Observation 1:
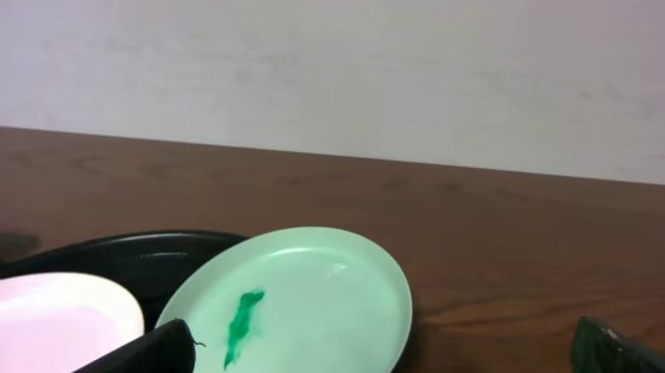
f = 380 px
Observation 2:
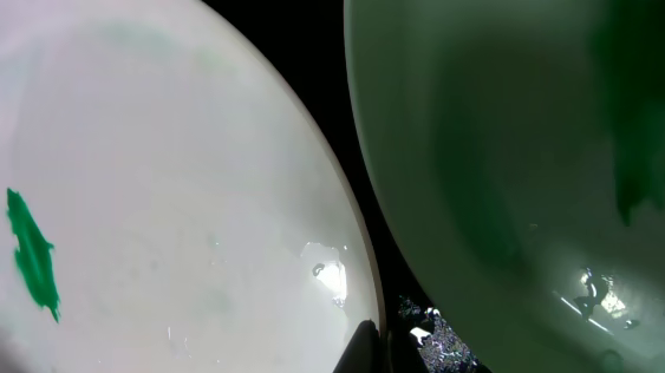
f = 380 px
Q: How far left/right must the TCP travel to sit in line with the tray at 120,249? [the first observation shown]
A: left 9.0 in
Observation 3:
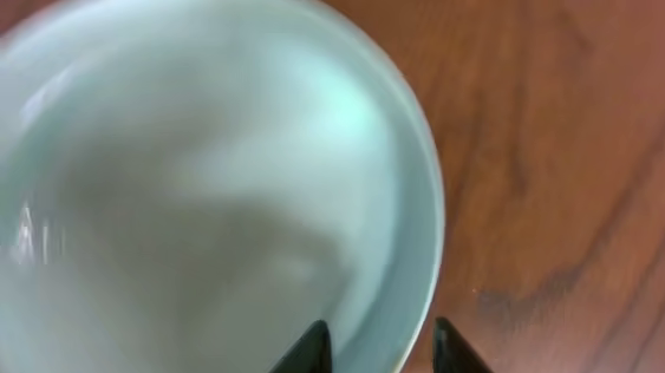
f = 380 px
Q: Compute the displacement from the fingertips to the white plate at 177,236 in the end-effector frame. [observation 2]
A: left 2.5 in; up 0.5 in; forward 1.3 in
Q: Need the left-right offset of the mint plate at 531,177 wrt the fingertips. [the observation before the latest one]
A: right 1.4 in
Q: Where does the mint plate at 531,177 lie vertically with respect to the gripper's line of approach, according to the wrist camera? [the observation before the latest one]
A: up 1.7 in
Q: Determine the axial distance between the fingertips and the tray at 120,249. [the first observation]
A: around 8.7 in
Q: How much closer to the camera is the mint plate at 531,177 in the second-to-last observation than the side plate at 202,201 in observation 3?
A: 2.5 in
